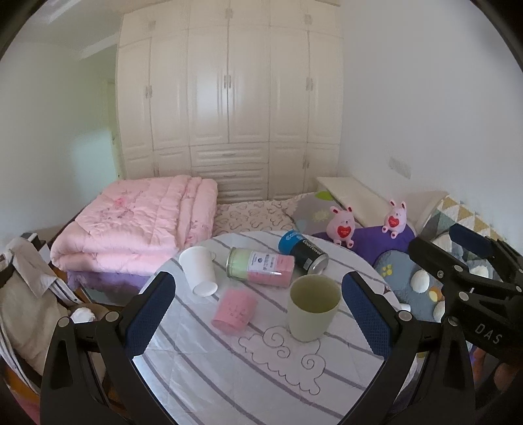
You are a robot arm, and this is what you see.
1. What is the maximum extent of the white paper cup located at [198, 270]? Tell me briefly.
About 104 mm, I think.
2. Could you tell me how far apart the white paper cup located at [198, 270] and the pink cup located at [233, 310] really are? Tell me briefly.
Around 113 mm, point to point.
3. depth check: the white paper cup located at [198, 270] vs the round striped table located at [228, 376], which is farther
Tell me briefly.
That would be the white paper cup.
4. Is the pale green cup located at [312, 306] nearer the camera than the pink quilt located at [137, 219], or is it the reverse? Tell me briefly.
Looks like the pale green cup.
